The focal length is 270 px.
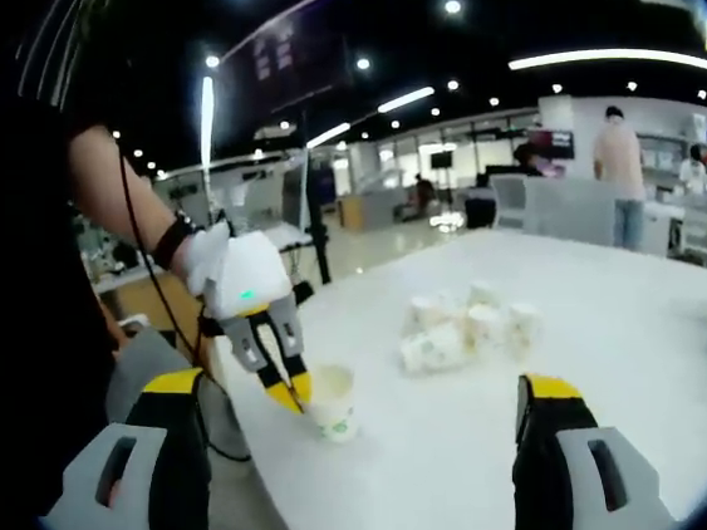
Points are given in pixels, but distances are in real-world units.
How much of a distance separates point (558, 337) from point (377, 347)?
0.333 meters

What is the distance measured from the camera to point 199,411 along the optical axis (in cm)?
7.8

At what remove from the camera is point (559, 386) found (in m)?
0.073

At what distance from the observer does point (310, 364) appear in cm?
43.1

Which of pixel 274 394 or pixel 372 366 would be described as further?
pixel 372 366

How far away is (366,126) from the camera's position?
5.277 meters

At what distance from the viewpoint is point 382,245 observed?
4319mm

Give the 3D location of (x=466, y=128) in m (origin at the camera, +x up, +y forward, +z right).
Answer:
(2.981, 4.925, 2.464)

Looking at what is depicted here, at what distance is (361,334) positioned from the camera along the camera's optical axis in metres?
0.504

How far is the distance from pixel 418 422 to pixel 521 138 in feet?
18.910

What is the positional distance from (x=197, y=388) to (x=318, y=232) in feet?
2.691

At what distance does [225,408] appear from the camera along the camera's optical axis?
337 mm

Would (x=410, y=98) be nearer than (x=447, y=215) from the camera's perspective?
Yes

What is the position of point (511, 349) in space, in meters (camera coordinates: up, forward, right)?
(-0.128, 0.335, 0.235)

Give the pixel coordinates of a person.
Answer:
[617,173]

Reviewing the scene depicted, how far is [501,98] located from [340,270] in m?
4.582

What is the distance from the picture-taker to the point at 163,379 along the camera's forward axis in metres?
0.085

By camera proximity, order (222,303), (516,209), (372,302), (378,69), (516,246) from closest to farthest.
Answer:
1. (222,303)
2. (372,302)
3. (516,246)
4. (516,209)
5. (378,69)
